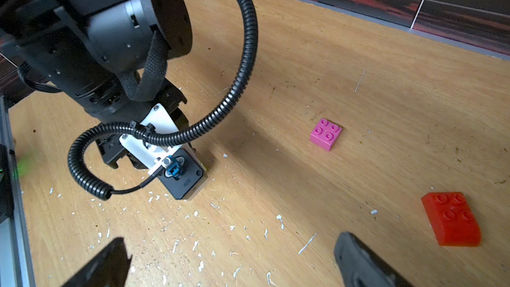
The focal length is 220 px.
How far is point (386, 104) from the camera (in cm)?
33.5
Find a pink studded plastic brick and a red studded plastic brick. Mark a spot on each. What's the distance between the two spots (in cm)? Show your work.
Pink studded plastic brick: at (325, 134), depth ≈ 31.0 cm
Red studded plastic brick: at (453, 222), depth ≈ 22.3 cm
Offset in the image plane ≈ 12.2 cm
Depth offset = 31.0 - 22.3 = 8.7 cm
Total distance = √(offset in the image plane² + depth offset²) = √(12.2² + 8.7²) = 15.0 cm
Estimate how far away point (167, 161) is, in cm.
19.2
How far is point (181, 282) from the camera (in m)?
0.269
